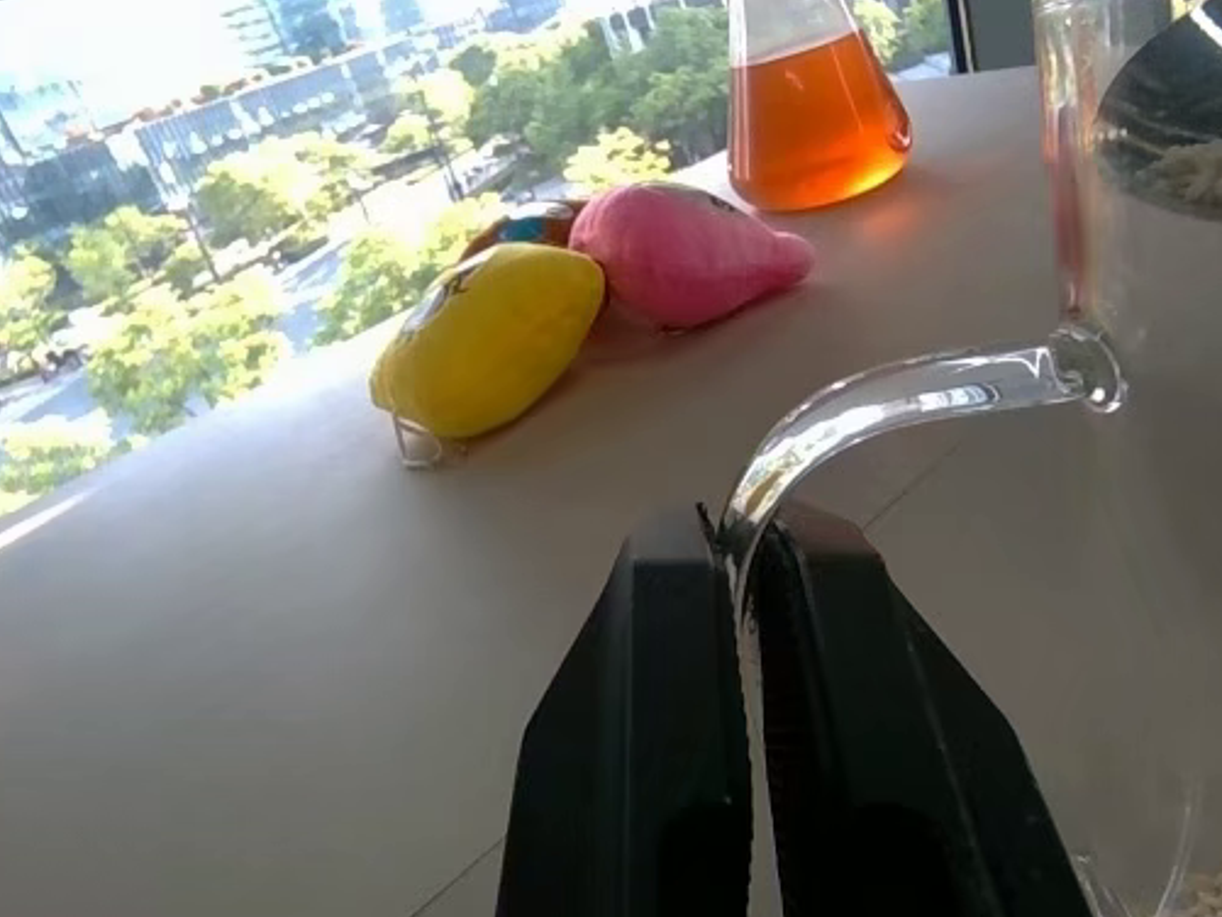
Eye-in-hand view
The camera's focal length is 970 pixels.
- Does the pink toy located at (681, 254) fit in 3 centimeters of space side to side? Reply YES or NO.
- NO.
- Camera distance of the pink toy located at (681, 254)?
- I'd estimate 0.381 meters.
